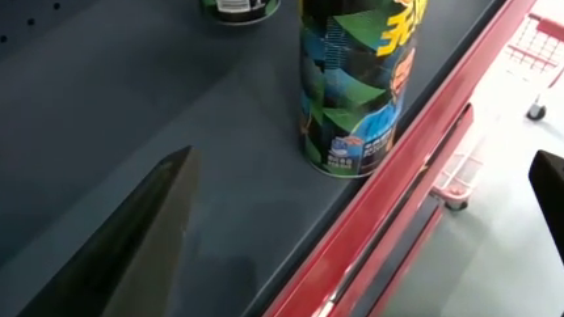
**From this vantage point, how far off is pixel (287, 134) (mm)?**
321

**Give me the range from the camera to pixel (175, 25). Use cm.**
39.2

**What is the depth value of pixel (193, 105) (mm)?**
342

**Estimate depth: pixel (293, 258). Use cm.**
26.6

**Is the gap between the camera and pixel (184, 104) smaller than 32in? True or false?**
True

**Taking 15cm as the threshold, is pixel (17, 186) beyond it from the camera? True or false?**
True

